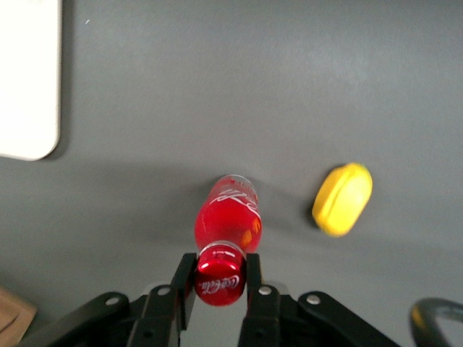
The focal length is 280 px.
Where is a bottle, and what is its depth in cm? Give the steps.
Position in the image: (228, 223)
Edge pixels: (195, 240), (259, 240)
Size in the image = 259 − 195 = 64 px
Physical size ≈ 4.5 cm
Distance = focal length × physical size ÷ size in the image = 280 × 4.5 ÷ 64 = 19.7 cm
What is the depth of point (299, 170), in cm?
32.3
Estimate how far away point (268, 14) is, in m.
0.290
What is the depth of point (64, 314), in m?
0.383
